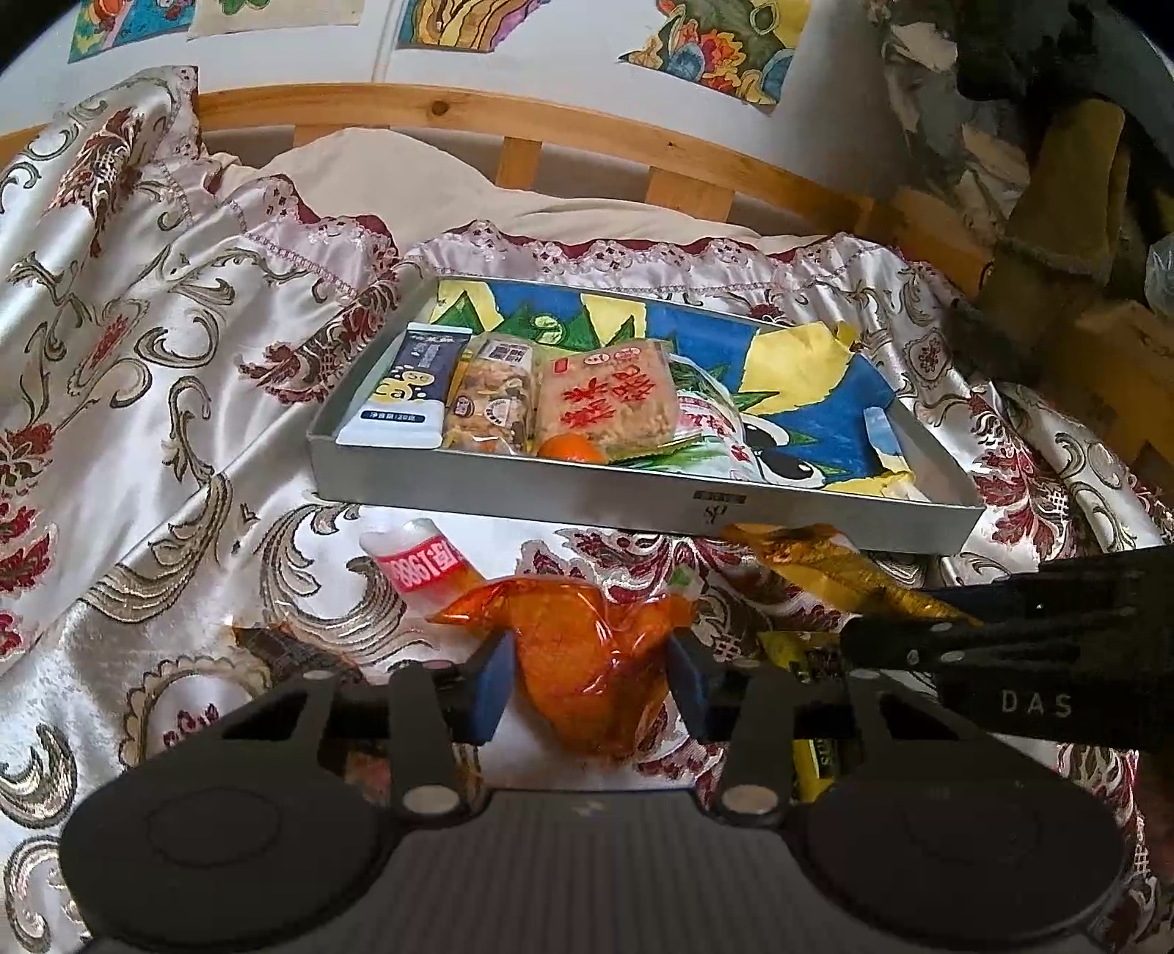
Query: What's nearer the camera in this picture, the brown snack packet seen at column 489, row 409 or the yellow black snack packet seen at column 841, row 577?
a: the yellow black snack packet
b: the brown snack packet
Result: a
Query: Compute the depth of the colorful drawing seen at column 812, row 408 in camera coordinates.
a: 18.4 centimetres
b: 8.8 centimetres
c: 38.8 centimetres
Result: c
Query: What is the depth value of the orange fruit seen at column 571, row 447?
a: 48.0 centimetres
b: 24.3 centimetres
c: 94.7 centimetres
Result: b
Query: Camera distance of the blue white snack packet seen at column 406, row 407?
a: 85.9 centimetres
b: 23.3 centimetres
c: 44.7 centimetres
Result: b
